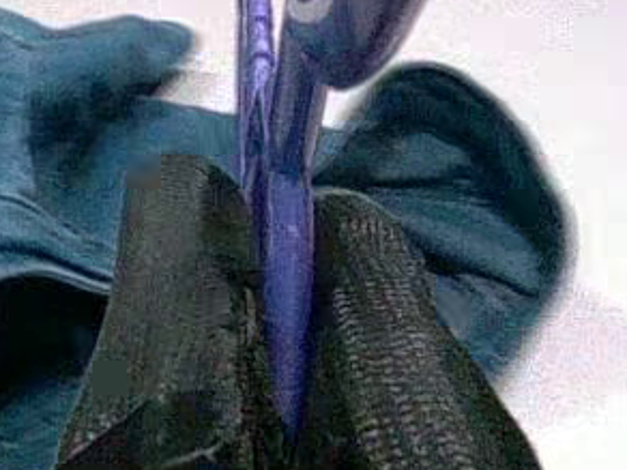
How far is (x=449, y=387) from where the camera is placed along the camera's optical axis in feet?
0.216

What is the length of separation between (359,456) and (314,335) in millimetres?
14

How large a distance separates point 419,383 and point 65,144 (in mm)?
340

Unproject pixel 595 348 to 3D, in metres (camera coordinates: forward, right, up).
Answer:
(0.365, 0.108, -0.043)

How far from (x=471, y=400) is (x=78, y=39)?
438 millimetres

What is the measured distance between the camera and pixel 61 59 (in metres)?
0.400

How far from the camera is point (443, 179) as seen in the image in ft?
1.218

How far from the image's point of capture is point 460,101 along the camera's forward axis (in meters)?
0.361

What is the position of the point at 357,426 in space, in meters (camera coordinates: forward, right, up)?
(0.064, 0.003, -0.013)

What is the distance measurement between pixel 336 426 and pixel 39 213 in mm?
203

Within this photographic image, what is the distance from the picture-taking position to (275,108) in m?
0.079

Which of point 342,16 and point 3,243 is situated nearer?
point 342,16

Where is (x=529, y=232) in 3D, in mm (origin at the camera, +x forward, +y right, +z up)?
(359, 83, 2)

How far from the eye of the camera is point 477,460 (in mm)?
61

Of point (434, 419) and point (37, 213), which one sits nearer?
point (434, 419)

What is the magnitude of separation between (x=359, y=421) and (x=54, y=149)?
0.330m

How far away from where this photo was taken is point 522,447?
0.066 metres

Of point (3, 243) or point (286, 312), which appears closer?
point (286, 312)

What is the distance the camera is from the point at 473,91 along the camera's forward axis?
0.361m

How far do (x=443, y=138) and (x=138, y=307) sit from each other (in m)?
0.311

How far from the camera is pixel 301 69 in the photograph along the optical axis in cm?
7.3
